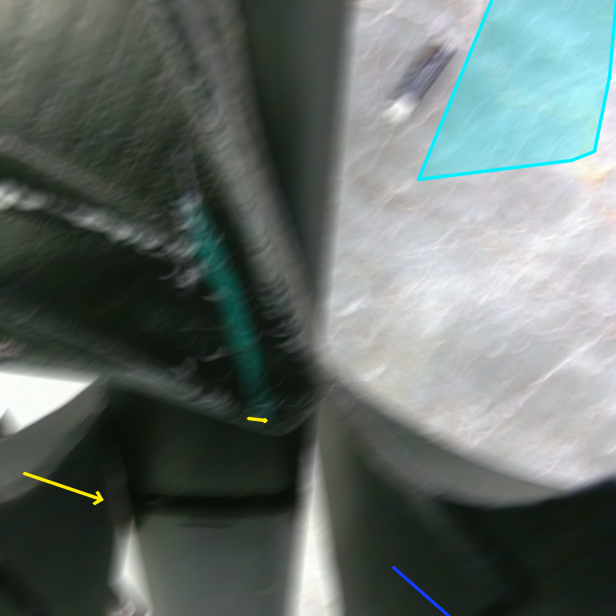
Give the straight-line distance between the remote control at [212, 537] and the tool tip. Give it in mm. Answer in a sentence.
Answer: The gap between the jaw tips and the remote control at [212, 537] is about 47 mm.
